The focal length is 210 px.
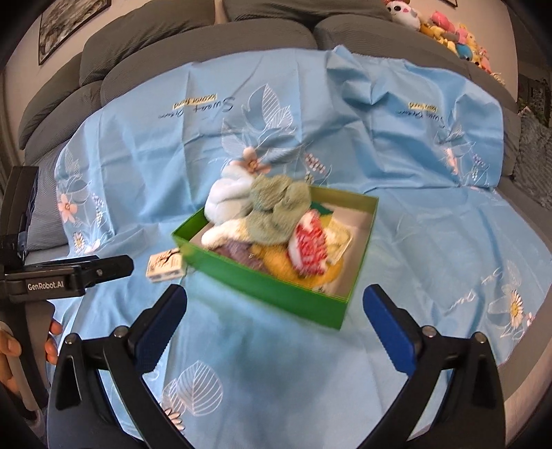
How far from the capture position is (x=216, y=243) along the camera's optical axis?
281 millimetres

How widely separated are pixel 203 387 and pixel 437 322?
12.44 inches

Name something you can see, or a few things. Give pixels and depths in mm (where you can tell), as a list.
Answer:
- grey-green towel (276, 210): 226 mm
- green box (262, 286): 237 mm
- grey sofa (206, 31)
- small cream packet (164, 264): 318 mm
- pale blue plush (224, 197): 302 mm
- blue sheet (414, 172): 445 mm

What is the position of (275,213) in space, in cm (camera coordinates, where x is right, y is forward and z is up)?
(-0.2, 22.5, 1.2)

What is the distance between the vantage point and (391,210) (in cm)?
40.4

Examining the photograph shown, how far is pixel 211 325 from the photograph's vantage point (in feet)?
0.814

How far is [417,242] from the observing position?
1.058ft

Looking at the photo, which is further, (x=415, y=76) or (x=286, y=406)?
(x=415, y=76)

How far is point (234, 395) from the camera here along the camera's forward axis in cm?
17.4

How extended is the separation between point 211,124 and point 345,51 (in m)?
0.397

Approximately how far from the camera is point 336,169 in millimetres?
456

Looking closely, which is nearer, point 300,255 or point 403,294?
point 300,255

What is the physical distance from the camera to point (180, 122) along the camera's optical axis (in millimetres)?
364

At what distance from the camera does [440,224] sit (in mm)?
340

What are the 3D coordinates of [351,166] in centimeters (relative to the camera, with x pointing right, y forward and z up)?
(17.3, 46.2, 13.8)

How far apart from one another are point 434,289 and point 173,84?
640 mm

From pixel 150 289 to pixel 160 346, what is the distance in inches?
11.61

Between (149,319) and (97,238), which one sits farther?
(97,238)
